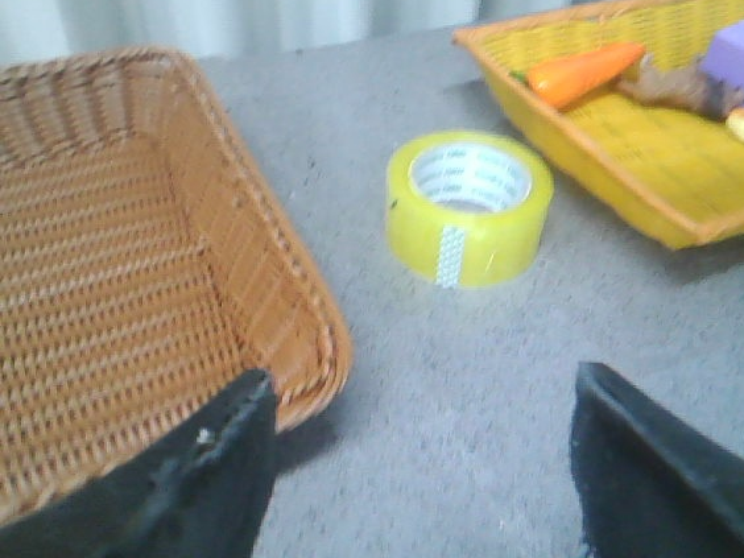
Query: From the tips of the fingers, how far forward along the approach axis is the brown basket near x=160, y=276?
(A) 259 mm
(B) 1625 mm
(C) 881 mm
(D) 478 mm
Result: (A) 259 mm
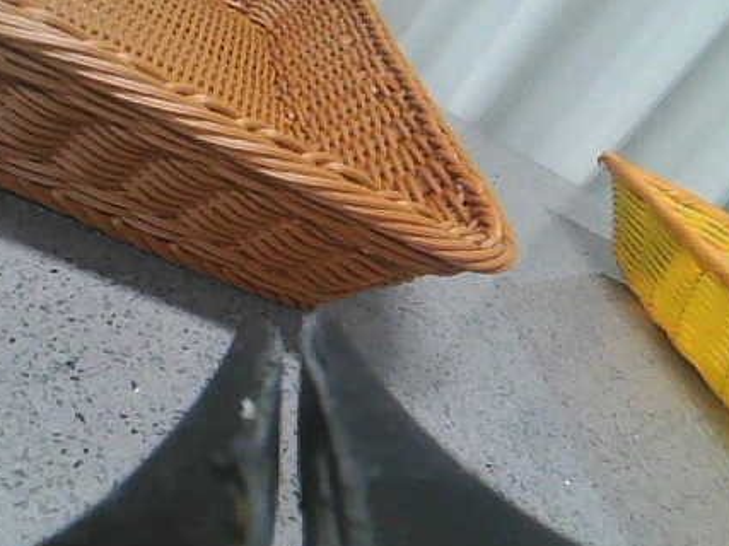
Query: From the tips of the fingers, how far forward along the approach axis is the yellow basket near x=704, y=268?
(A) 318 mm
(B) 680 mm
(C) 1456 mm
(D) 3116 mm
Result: (A) 318 mm
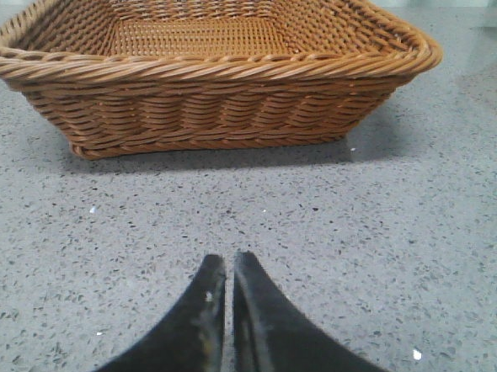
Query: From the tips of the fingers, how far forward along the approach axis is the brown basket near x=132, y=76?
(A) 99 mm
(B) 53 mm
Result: (A) 99 mm
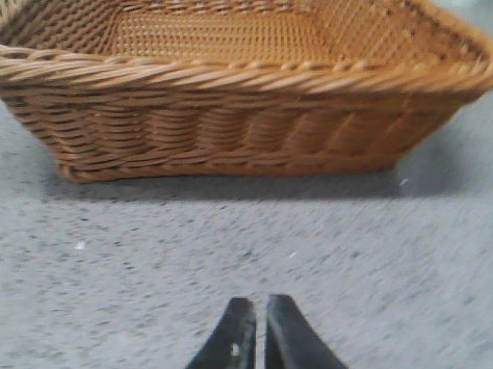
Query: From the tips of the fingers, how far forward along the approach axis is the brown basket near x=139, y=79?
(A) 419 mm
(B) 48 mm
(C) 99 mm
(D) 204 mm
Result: (C) 99 mm
